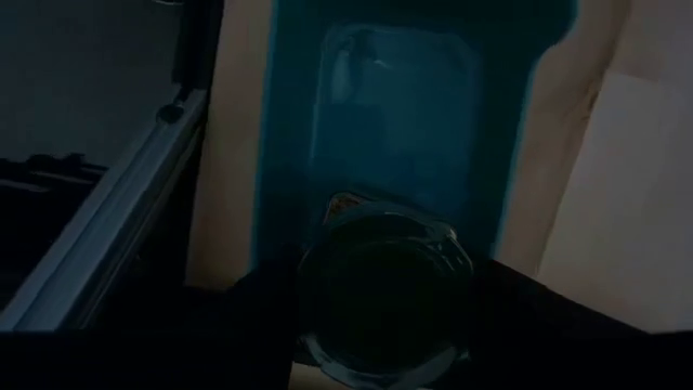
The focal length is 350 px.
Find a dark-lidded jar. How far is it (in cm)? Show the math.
Position in the image: (378, 298)
Endpoints: (296, 285), (469, 302)
Size in pixels = √((469 - 296)² + (302 - 285)²) = 174 px
Actual size ≈ 4.2 cm
Depth = focal length · actual size / size in pixels = 350 · 4.2 / 174 = 8.4 cm
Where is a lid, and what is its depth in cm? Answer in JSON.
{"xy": [324, 255], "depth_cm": 8.2}
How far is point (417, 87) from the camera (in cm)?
17.7
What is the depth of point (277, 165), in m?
0.18
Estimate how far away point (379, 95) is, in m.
0.18
